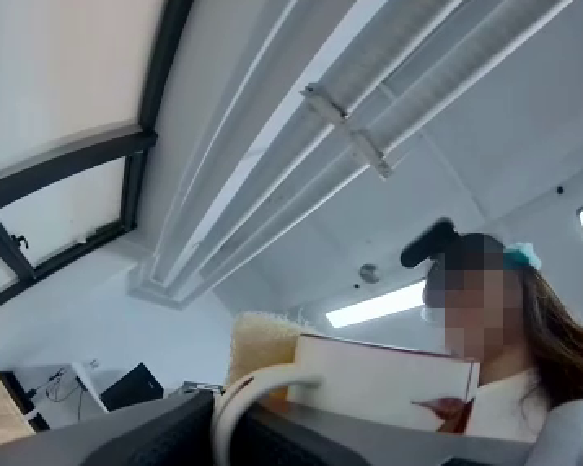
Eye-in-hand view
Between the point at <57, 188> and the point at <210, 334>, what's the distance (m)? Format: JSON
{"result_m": 2.36}

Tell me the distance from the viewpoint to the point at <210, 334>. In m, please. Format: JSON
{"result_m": 2.66}

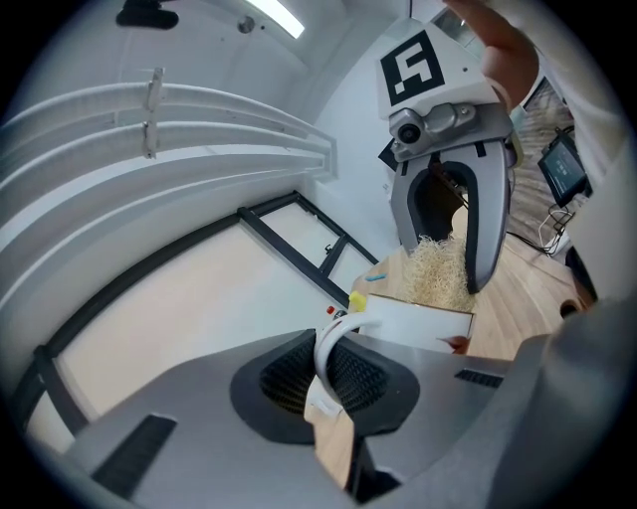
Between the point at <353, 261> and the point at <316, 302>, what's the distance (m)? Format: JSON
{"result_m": 0.68}

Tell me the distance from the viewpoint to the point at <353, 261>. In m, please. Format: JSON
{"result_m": 1.57}

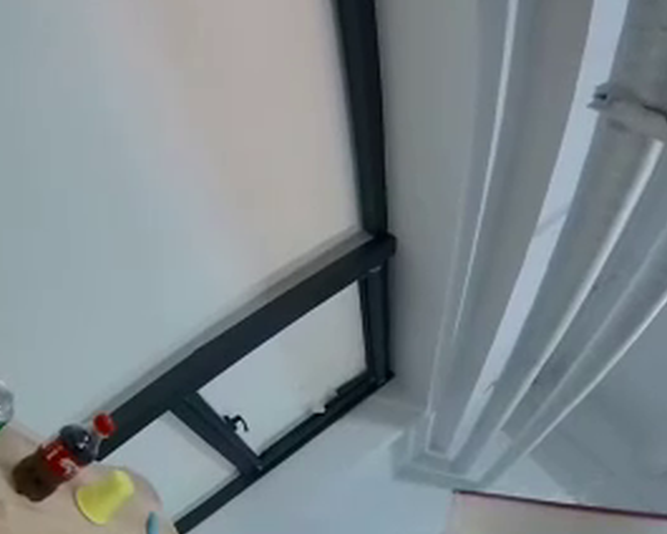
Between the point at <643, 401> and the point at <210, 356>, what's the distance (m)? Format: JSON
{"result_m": 3.22}

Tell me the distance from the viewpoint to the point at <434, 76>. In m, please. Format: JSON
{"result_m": 0.88}

